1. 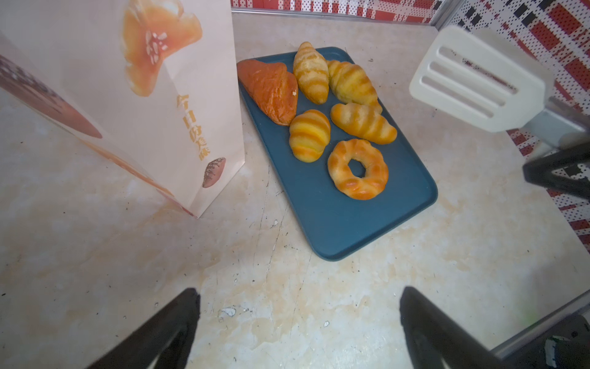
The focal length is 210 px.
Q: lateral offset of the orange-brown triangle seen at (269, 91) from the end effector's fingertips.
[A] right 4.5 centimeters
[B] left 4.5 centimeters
[B] left 4.5 centimeters
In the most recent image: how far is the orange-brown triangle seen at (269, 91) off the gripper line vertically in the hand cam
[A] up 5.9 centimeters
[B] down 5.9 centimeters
[A] up 5.9 centimeters
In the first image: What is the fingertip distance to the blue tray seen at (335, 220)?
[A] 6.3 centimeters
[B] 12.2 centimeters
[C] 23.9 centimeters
[C] 23.9 centimeters
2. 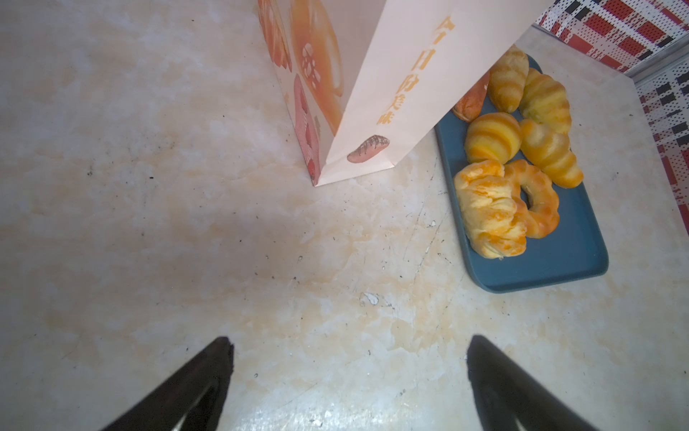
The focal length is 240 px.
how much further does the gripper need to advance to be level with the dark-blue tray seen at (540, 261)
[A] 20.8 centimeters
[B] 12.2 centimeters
[A] 20.8 centimeters
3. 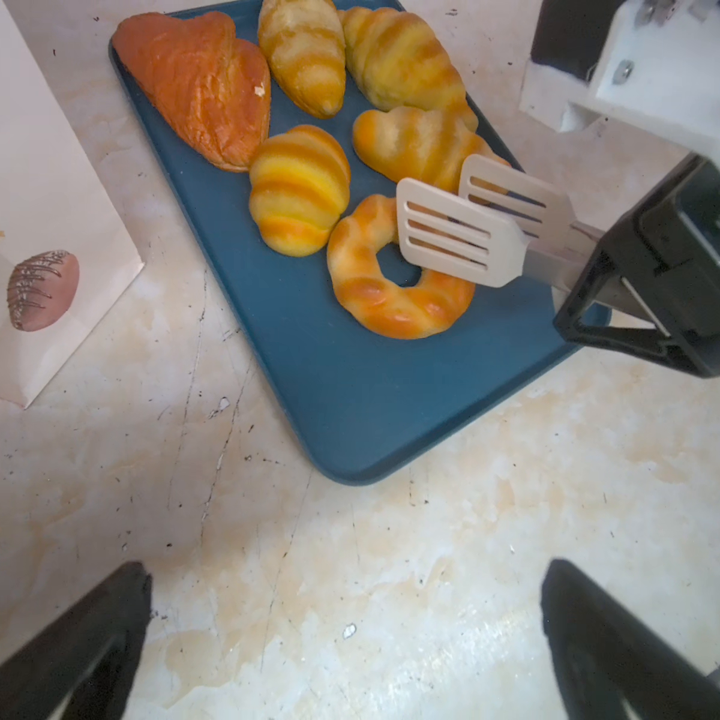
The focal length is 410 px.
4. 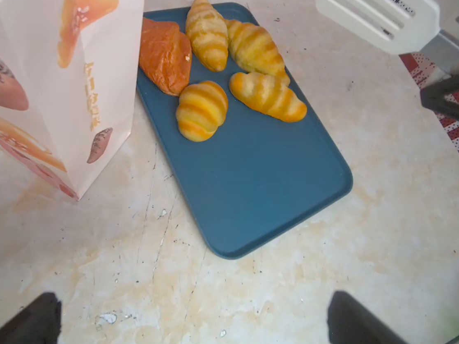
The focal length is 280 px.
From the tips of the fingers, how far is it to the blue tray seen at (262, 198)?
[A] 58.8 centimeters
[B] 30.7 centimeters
[B] 30.7 centimeters
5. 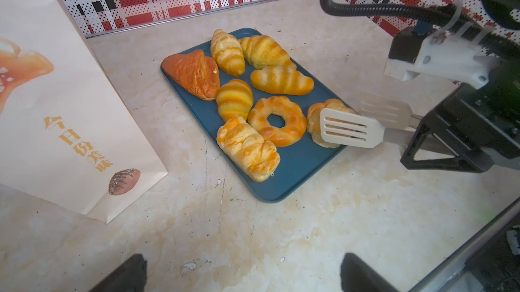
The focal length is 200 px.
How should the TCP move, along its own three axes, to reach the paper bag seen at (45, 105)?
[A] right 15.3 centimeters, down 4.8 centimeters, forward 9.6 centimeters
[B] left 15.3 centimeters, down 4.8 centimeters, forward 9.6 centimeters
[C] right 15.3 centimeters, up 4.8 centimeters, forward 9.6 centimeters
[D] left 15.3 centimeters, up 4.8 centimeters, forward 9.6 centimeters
[D] left 15.3 centimeters, up 4.8 centimeters, forward 9.6 centimeters
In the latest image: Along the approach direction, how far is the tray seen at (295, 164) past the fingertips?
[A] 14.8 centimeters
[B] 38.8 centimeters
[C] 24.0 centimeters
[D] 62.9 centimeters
[C] 24.0 centimeters
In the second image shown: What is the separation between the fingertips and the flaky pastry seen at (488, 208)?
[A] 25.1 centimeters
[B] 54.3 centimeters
[A] 25.1 centimeters
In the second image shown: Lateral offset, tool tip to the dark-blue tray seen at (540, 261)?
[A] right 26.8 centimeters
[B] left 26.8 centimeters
[A] right 26.8 centimeters
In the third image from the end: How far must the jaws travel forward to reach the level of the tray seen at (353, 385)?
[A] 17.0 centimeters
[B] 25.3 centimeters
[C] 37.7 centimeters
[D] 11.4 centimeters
[A] 17.0 centimeters
